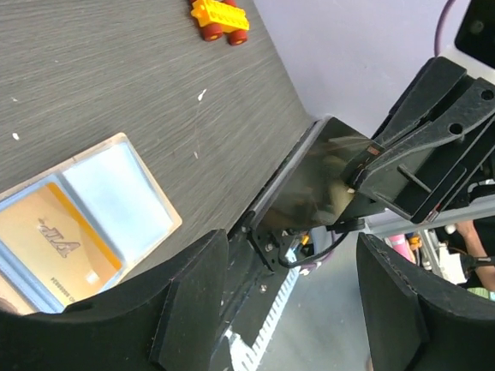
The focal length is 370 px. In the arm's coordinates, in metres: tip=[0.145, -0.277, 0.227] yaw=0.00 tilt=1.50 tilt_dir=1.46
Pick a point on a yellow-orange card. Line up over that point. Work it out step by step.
Yellow-orange card: at (44, 230)
Going straight down, the gripper lands at: (23, 314)
Offset right in the picture: about -0.012 m, ignoring height (the point only appears right of the landing spot because of the viewpoint)
Offset up in the picture: about 0.054 m
Picture right, in the arm's axes = (cos(yaw), sin(yaw)) = (cos(0.00), sin(0.00)) = (1.000, 0.000)
Picture up, in the arm's axes = (-sin(yaw), cos(yaw)) = (0.000, 1.000)
Move = offset right * picture right + offset up * picture up = -0.012 * (1.000, 0.000) + 0.054 * (0.000, 1.000) = (-0.012, 0.054) m
New position = tip + move = (0.145, -0.277) + (-0.012, 0.054) = (0.133, -0.223) m
Distance to move = sqrt((-0.012)^2 + 0.054^2) = 0.055 m
Lined up before moving (within 0.02 m)? 0.055 >= 0.02, so no
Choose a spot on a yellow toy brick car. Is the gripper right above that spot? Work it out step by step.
Yellow toy brick car: at (220, 16)
Going straight down, the gripper lands at: (23, 314)
Offset right in the picture: about 0.078 m
Offset up in the picture: about 0.409 m
Picture right, in the arm's axes = (cos(yaw), sin(yaw)) = (cos(0.00), sin(0.00)) = (1.000, 0.000)
Picture up, in the arm's axes = (-sin(yaw), cos(yaw)) = (0.000, 1.000)
Move = offset right * picture right + offset up * picture up = 0.078 * (1.000, 0.000) + 0.409 * (0.000, 1.000) = (0.078, 0.409) m
New position = tip + move = (0.145, -0.277) + (0.078, 0.409) = (0.223, 0.132) m
Distance to move = sqrt(0.078^2 + 0.409^2) = 0.416 m
Lined up (within 0.02 m)? 0.416 >= 0.02, so no
